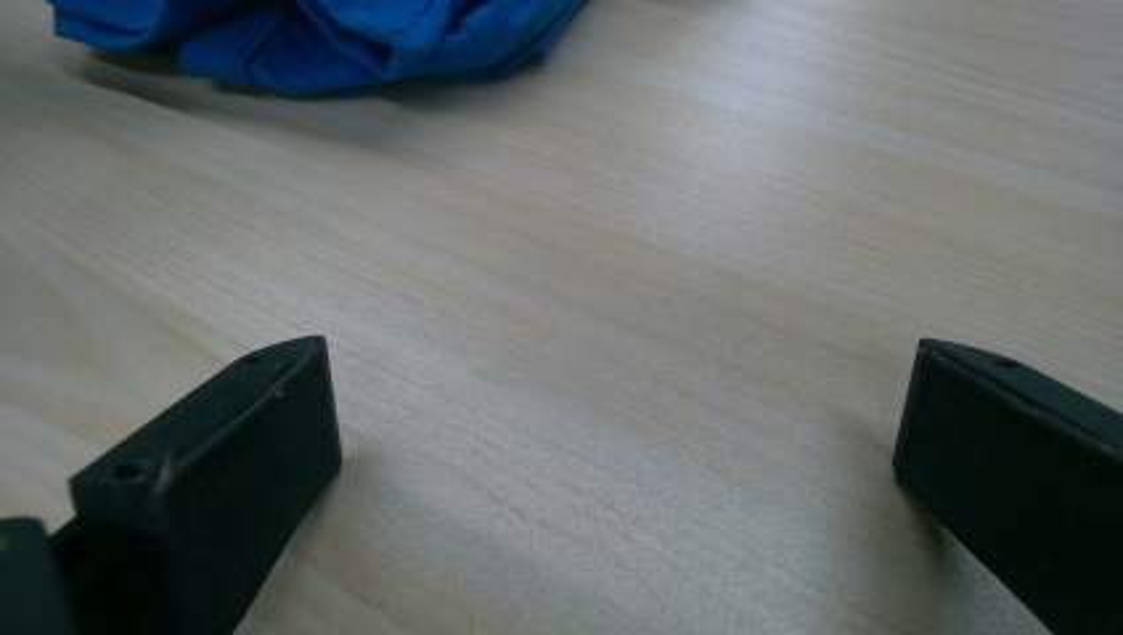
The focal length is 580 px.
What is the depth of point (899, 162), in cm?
13.9
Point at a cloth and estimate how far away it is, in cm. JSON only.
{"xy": [332, 33], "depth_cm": 14.1}
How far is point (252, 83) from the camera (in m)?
0.148
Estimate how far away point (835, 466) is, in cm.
9.6
